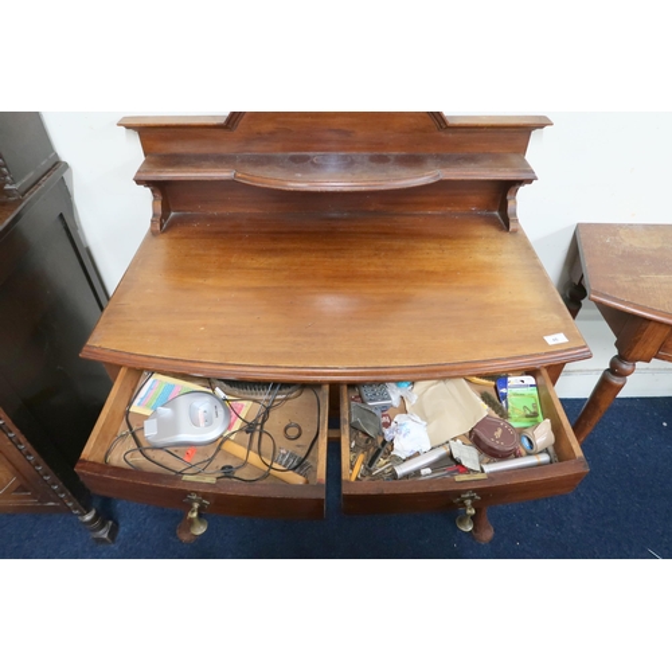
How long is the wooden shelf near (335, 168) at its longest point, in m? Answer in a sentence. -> The length of the wooden shelf near (335, 168) is about 0.885 meters.
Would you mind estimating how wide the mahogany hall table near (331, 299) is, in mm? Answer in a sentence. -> The real-world width of the mahogany hall table near (331, 299) is close to 1002 millimeters.
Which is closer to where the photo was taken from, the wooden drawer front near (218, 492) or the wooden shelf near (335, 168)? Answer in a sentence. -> Looking at the wooden drawer front near (218, 492) and the wooden shelf near (335, 168), what sits nearer the lens is the wooden drawer front.
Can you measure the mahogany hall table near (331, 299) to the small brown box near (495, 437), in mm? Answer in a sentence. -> The estimated distance from the small brown box near (495, 437) to the mahogany hall table near (331, 299) is 457 millimeters.
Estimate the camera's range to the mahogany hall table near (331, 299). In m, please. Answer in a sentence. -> From the lens, the mahogany hall table near (331, 299) is about 1.230 meters away.
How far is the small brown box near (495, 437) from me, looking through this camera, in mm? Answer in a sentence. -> In this image, the depth of the small brown box near (495, 437) is roughly 1243 millimeters.
